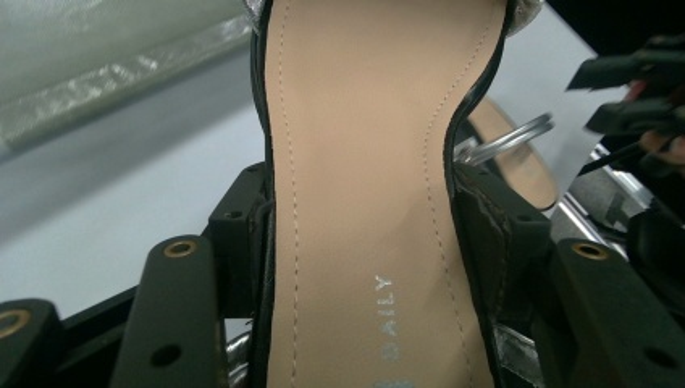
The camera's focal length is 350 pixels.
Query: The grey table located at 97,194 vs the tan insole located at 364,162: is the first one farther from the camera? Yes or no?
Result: yes
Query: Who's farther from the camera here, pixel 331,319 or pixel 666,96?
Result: pixel 666,96
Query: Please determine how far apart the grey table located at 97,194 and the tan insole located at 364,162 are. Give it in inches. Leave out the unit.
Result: 7.5
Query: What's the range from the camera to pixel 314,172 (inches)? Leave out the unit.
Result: 3.2
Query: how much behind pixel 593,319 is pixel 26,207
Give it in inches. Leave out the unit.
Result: 5.4
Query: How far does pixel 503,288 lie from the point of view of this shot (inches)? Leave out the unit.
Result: 2.6
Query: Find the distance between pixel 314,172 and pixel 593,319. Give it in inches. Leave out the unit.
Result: 2.3
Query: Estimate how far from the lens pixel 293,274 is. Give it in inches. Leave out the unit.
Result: 2.9
